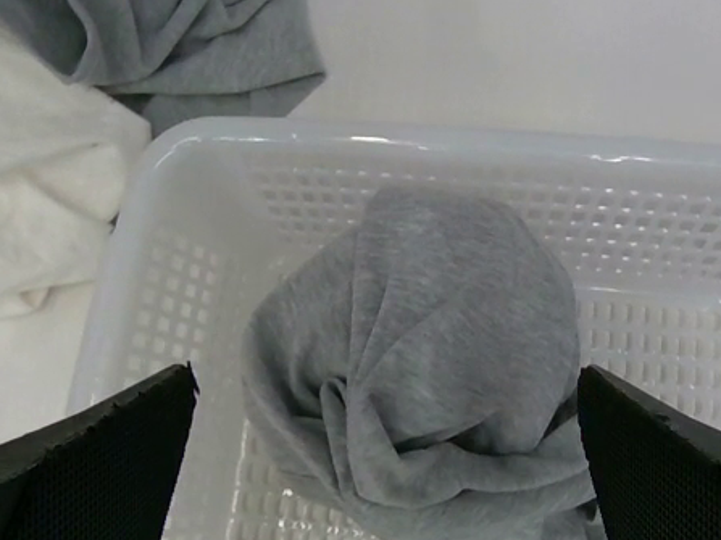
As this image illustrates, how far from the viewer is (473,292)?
24.7cm

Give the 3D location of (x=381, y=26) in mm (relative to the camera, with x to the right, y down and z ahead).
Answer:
(14, -162, 425)

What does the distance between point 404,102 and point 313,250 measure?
4.56 inches

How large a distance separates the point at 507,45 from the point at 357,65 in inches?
3.88

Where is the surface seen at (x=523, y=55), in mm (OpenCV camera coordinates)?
(105, -138, 405)

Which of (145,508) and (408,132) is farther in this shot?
(408,132)

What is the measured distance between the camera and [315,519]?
1.123 ft

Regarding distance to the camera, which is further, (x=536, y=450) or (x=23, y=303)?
(x=23, y=303)

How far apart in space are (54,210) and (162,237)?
117mm

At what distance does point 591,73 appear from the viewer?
0.395 metres

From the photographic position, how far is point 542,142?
27.2cm

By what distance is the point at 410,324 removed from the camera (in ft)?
0.802

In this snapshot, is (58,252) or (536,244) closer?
(536,244)

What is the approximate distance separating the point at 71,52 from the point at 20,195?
94 mm

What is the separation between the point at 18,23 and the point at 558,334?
28.0 cm

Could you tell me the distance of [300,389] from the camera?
286mm

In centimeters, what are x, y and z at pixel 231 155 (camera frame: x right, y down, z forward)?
(-6.1, -5.4, 30.5)

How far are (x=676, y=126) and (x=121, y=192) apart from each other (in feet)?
1.121

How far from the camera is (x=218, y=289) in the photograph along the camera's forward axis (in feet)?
1.138

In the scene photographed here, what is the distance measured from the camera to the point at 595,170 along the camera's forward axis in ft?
0.888

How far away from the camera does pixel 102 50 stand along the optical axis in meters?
0.350

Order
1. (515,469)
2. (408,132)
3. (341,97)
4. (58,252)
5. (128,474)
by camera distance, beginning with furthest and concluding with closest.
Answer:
(341,97)
(58,252)
(408,132)
(515,469)
(128,474)

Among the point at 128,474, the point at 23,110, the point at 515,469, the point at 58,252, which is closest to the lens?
the point at 128,474
